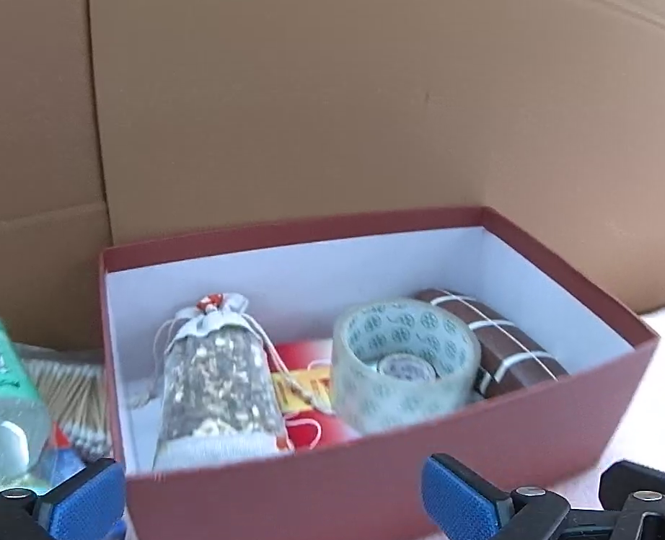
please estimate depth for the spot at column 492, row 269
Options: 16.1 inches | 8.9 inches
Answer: 16.1 inches
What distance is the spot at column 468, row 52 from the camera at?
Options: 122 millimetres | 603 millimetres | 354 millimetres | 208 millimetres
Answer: 354 millimetres
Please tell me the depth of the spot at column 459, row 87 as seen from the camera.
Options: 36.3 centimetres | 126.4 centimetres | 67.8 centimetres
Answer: 36.3 centimetres
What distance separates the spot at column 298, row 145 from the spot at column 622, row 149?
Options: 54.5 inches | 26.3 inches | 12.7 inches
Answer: 12.7 inches
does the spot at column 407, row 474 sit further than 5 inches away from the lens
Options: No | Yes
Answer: Yes
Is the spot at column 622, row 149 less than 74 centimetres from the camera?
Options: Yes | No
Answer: Yes
